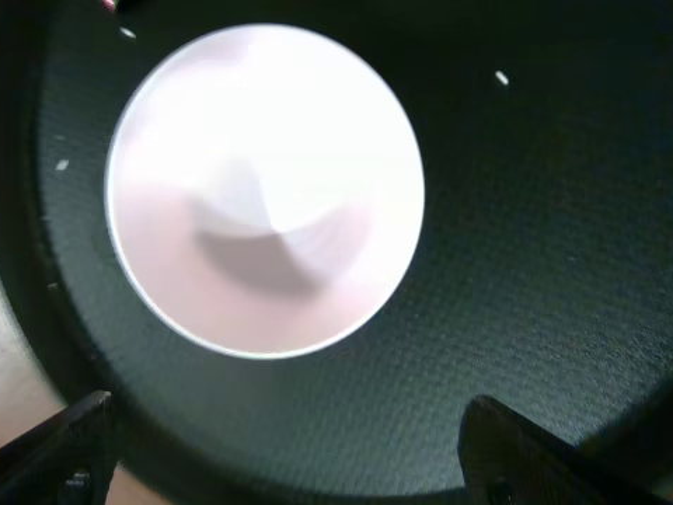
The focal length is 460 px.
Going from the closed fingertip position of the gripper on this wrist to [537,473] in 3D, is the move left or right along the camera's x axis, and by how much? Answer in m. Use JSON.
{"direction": "right", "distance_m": 0.040}

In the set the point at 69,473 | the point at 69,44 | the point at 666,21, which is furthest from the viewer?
the point at 69,44

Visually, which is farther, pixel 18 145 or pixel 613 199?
pixel 18 145

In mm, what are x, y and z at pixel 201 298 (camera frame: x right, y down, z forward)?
(-60, 20, 195)

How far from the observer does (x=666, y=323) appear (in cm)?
19.7

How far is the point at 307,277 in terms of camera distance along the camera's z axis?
21.3cm

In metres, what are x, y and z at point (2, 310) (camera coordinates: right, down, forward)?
(-0.194, 0.034, 0.243)

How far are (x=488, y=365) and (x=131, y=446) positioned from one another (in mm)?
184

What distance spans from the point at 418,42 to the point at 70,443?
0.190 metres

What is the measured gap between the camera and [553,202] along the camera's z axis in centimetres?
19.7

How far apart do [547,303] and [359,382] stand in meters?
0.089

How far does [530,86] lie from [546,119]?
15 mm

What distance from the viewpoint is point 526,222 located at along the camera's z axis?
199mm

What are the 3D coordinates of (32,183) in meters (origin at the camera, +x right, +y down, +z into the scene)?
(-0.163, -0.037, 0.227)

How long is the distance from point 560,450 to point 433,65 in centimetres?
16.5

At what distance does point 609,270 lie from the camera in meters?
0.197

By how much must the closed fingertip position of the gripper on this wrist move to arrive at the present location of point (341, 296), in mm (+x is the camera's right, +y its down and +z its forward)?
(12, -15, 109)

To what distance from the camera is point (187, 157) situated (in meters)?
0.200

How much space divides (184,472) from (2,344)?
13.2 cm

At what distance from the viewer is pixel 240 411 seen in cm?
22.7

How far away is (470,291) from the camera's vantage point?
20.5 cm

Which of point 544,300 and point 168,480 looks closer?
point 544,300

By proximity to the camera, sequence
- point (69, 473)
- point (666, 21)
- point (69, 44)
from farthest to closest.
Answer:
point (69, 44) → point (666, 21) → point (69, 473)

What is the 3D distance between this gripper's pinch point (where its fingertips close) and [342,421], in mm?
134

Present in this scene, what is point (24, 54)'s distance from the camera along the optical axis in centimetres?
21.4

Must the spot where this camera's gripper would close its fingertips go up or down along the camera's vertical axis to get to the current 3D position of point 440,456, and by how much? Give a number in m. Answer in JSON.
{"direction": "down", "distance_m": 0.060}
